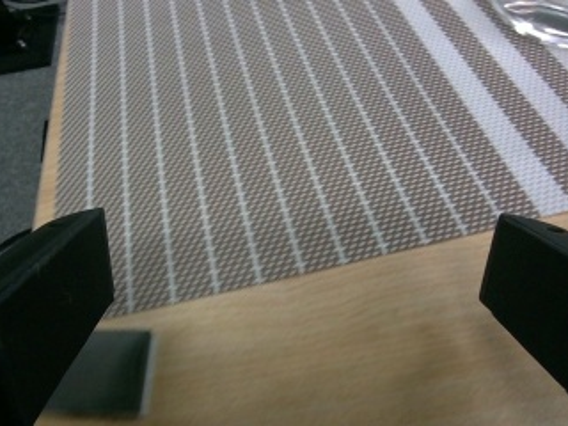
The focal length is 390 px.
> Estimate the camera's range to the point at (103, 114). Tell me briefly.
The point at (103, 114) sits about 150 mm away.
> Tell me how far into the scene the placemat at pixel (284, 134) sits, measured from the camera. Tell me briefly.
Roughly 142 mm from the viewpoint.
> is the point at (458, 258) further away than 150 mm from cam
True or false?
False
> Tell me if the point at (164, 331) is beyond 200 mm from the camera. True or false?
False
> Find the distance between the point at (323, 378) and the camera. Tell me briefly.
The point at (323, 378) sits about 100 mm away.
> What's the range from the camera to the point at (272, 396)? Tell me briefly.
About 98 mm.
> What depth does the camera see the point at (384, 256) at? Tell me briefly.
Somewhere near 117 mm.
